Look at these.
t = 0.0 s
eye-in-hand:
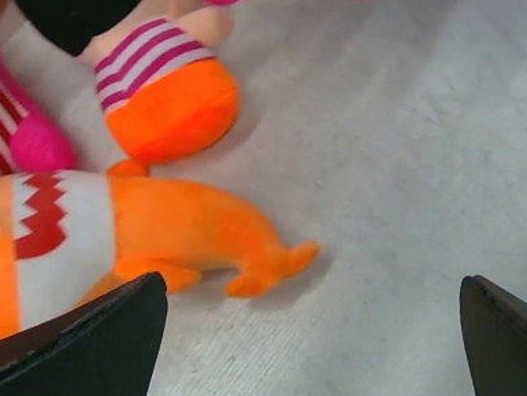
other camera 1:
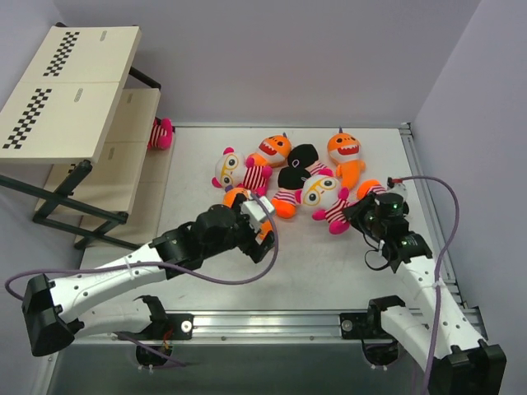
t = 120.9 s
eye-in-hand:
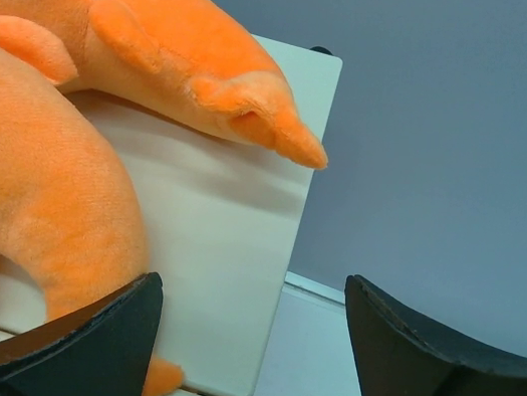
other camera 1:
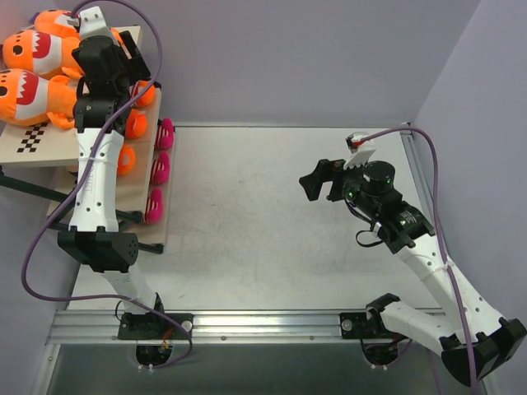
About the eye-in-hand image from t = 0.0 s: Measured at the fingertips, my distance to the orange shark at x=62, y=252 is 192 mm.
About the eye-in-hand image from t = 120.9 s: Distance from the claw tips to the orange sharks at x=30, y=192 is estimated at 79 mm.
